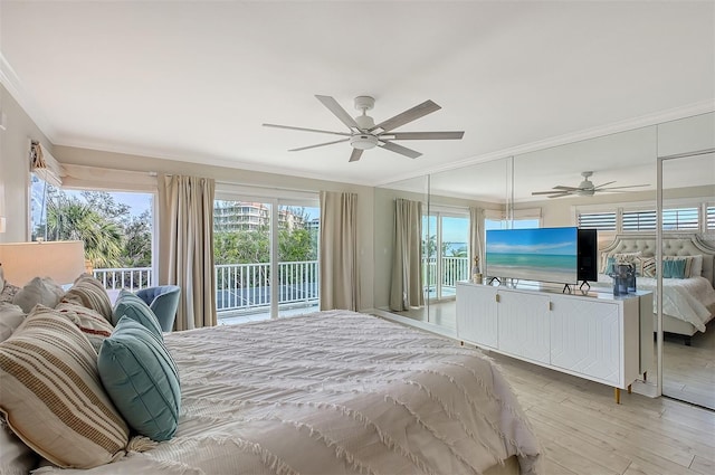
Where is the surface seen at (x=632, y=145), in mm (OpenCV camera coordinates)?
(2582, -859, 3041)

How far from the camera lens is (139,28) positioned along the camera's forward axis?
5.95 feet

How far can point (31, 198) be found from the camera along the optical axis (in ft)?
9.72

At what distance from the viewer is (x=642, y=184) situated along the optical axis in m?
2.98

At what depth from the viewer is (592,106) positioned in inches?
107

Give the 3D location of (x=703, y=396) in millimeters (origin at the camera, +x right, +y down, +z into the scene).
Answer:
(2836, 1301, 2660)

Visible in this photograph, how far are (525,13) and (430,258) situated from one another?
3750mm

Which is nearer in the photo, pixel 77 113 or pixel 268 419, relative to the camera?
pixel 268 419

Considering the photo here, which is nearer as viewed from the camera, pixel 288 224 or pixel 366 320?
pixel 366 320

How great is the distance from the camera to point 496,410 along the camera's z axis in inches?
68.3

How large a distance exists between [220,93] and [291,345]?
2014mm

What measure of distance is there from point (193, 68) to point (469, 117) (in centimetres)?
230

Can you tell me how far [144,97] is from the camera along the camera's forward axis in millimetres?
2662

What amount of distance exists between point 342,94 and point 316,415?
7.39ft

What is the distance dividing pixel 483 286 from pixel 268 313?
353cm

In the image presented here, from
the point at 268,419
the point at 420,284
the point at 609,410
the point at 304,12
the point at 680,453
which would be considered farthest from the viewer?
the point at 420,284

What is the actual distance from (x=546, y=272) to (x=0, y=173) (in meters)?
4.63

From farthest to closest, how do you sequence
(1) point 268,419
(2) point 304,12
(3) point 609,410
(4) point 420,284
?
(4) point 420,284 > (3) point 609,410 > (2) point 304,12 > (1) point 268,419

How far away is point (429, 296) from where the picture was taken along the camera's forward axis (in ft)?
17.0

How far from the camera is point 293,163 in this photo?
4.80 metres

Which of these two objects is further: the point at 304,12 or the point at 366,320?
the point at 366,320

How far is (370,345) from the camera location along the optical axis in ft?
6.70

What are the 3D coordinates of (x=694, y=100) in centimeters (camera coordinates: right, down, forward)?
(268, -109, 258)
